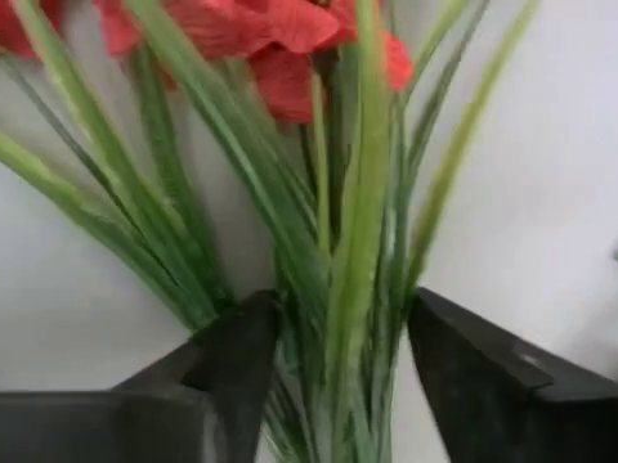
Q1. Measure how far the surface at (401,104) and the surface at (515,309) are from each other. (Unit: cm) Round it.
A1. 7 cm

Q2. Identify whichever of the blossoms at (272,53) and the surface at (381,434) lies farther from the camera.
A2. The surface at (381,434)

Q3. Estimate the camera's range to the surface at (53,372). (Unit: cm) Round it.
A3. 10 cm

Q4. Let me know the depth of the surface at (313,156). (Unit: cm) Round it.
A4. 10 cm

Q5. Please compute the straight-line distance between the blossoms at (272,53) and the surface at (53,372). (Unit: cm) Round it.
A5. 9 cm

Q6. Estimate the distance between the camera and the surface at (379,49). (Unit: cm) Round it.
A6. 9 cm

